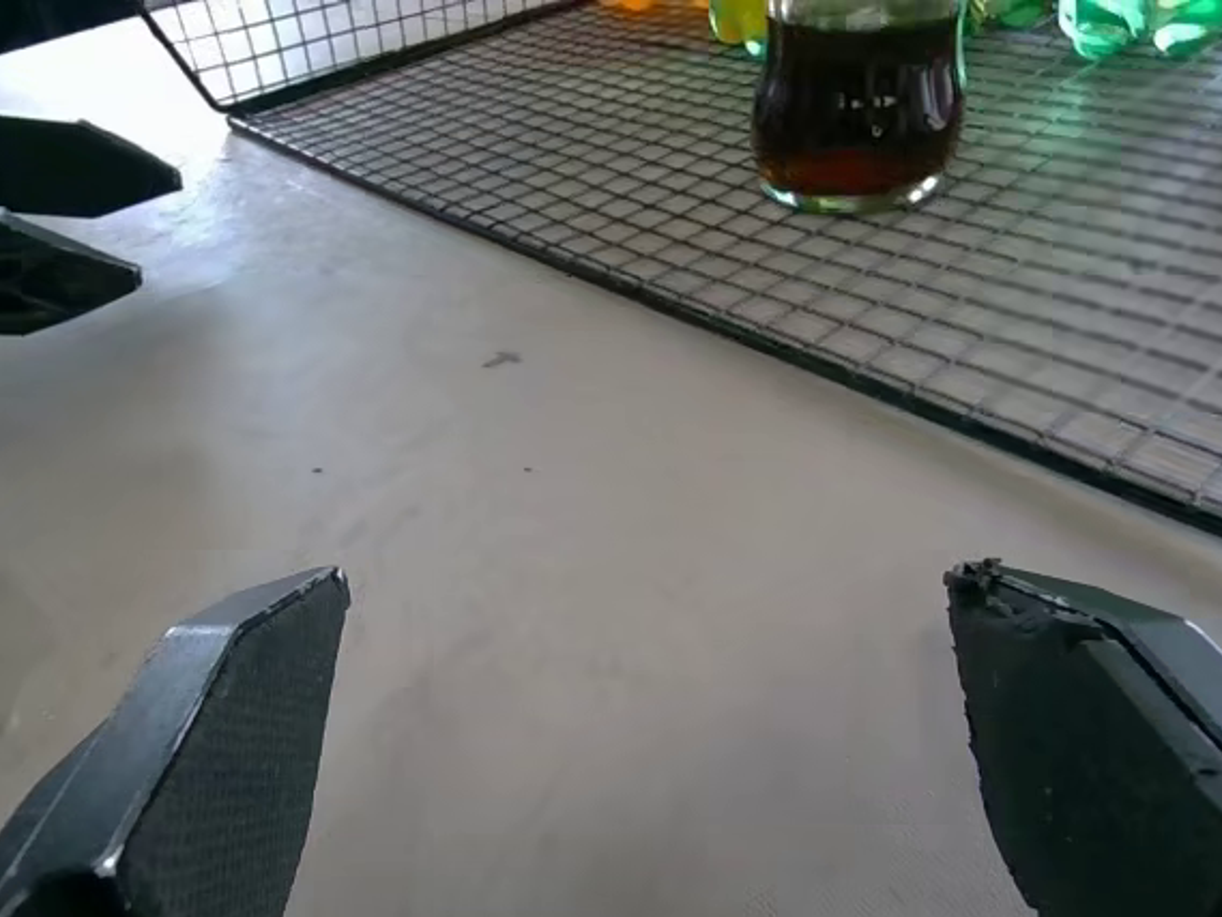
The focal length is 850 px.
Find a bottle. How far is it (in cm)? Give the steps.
Position in the image: (860, 86)
Opposite edges: (754, 106), (961, 106)
Span in pixels = 961 - 754 = 207 px
Physical span ~ 5.3 cm
Depth = focal length * physical span / span in pixels = 850 * 5.3 / 207 = 21.8 cm
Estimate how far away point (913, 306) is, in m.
0.190
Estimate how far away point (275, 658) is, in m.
0.081
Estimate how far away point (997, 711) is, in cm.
8.6
